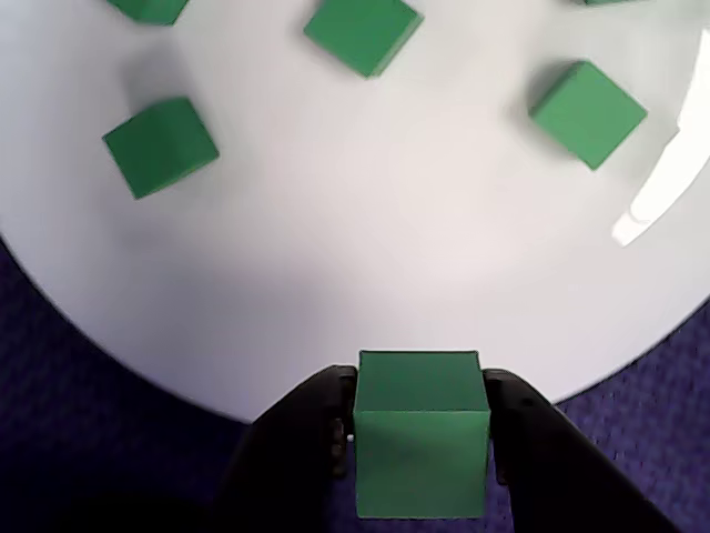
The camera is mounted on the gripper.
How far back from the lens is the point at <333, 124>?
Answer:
7.6 inches or so.
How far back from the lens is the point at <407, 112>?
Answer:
7.4 inches or so.
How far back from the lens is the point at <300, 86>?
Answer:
7.4 inches or so.
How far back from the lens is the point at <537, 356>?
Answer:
7.9 inches or so.
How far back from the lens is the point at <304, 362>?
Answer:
8.4 inches or so.
